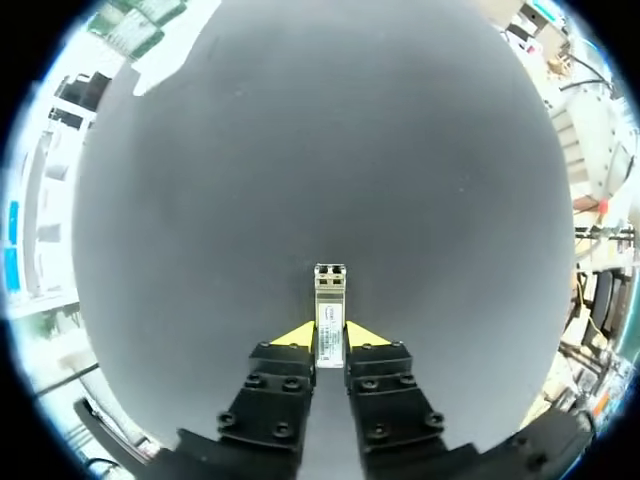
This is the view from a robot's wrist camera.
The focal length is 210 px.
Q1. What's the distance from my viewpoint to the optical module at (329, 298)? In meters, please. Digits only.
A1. 0.098

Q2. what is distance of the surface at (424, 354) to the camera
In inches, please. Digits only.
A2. 4.0

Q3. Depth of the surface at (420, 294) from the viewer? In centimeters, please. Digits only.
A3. 10.2

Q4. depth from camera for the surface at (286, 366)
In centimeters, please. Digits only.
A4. 6.9

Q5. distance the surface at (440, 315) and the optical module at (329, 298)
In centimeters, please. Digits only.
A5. 6.4

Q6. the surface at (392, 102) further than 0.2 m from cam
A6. no

